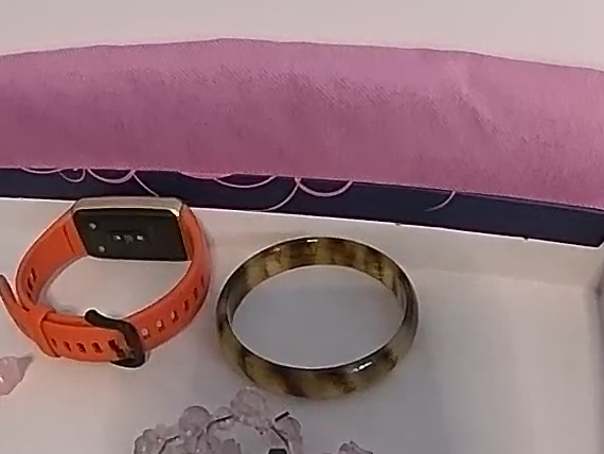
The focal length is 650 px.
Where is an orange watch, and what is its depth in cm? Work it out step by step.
Position in the image: (129, 230)
Edge pixels: (42, 351), (186, 207)
Apparent size = √((186 - 42)² + (351 - 207)²) = 204 px
Real size ≈ 6.7 cm
Depth = focal length · real size / apparent size = 650 · 6.7 / 204 = 21.3 cm
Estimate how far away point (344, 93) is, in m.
0.254
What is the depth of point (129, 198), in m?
0.224
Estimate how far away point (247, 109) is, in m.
0.273
